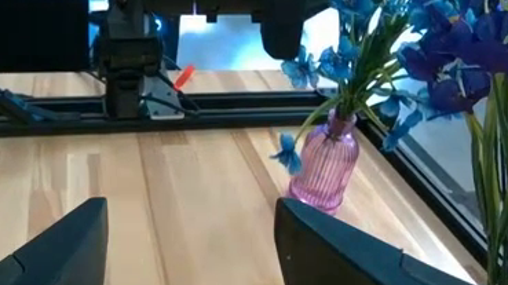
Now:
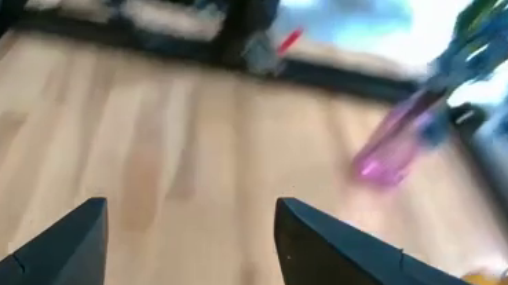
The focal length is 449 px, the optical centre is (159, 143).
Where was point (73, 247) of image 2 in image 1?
on the gripper
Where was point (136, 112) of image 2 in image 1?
[29, 203]
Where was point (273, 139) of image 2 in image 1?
[190, 196]
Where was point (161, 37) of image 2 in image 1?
[45, 108]
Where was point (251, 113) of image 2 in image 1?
[161, 169]
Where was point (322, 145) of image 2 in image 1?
[244, 188]
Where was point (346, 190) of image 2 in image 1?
hidden
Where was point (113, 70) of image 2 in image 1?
out of view
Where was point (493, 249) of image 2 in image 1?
[444, 260]
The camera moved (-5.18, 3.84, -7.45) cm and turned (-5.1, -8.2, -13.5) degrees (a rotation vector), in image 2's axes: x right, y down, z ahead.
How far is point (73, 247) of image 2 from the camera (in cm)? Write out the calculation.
Same point in image 1: it moves with the camera, so can't triangulate
Depth ~ 7.7 cm
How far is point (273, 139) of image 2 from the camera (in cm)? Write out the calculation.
Same point in image 1: (190, 196)
Lens distortion: small
With the camera's turn undone = (190, 196) rotated by (5.1, 8.2, 13.5) degrees = (246, 170)
Parallax in y = 170 - 139 = 31 px
Pixels from centre = 170 - 143 = 27 px
Depth = (focal length * move down - pixels from centre * move ahead) / parallax = (449 * 3.84 - 27 * (-7.45)) / 31 = (1724.16 - (-201.15)) / 31 = 1925.31 / 31 = 62.1 cm
